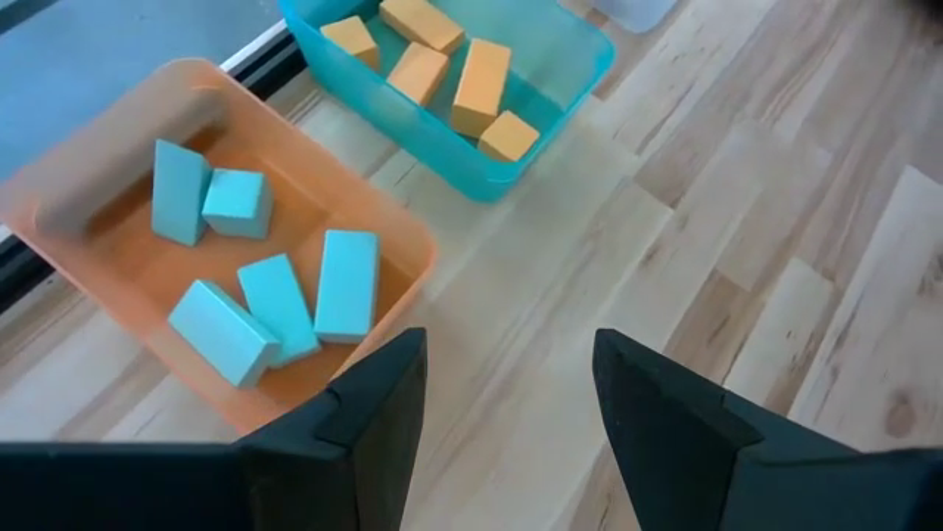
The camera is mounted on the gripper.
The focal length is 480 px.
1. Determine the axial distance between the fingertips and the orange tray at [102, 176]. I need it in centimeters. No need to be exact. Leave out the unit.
17
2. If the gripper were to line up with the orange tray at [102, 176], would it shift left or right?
left
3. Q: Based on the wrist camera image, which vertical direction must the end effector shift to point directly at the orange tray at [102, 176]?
up
